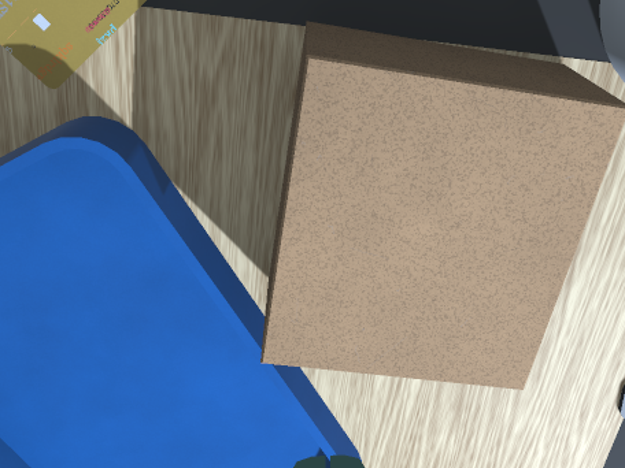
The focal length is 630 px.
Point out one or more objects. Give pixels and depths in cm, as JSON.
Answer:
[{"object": "box", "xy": [429, 207], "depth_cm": 20.0}, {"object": "tray", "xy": [85, 353], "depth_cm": 29.4}]

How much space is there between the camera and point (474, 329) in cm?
22.4

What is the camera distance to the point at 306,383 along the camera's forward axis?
301mm

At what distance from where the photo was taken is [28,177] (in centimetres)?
25.2

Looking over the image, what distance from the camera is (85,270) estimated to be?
0.273 meters

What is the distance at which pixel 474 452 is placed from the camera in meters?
0.332

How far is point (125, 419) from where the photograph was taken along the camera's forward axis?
1.027 ft

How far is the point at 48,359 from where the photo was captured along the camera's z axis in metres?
0.295
